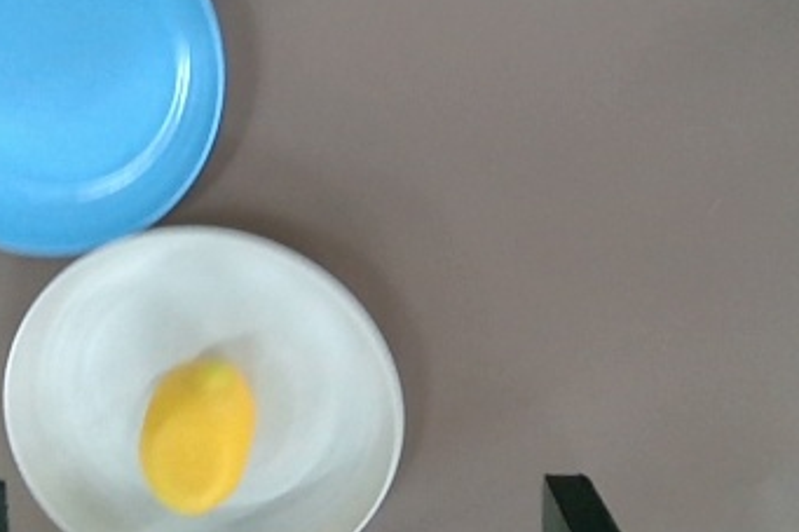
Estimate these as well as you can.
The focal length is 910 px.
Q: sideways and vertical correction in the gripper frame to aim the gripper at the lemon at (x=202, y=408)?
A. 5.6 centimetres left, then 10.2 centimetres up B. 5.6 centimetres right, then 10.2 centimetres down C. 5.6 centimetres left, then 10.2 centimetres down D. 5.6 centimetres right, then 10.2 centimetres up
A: C
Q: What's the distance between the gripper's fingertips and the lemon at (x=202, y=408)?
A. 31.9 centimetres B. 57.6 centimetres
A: A
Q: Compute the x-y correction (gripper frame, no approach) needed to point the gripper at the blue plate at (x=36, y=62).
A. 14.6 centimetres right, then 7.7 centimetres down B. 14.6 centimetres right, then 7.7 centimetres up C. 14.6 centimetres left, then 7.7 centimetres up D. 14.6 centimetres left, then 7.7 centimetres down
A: C
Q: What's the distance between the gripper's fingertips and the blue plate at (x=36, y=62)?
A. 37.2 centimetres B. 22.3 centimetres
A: A
